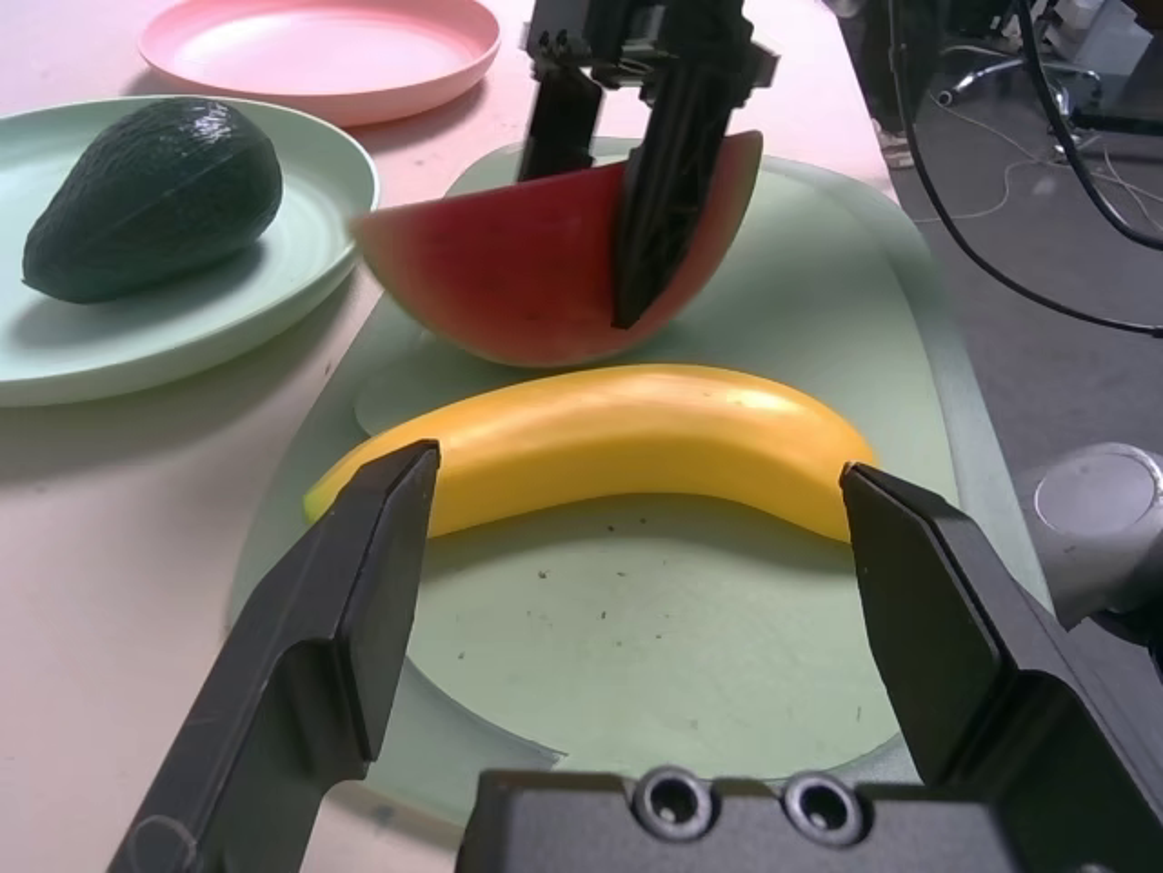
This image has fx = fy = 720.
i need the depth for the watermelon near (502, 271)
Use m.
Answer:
0.21
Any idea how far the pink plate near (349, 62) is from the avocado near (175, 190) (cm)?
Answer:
24
